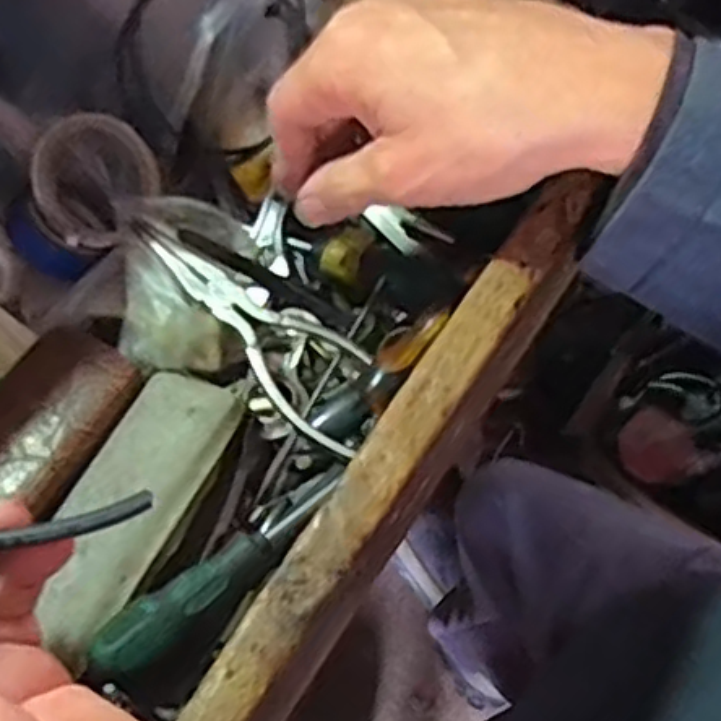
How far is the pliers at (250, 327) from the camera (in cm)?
42.2
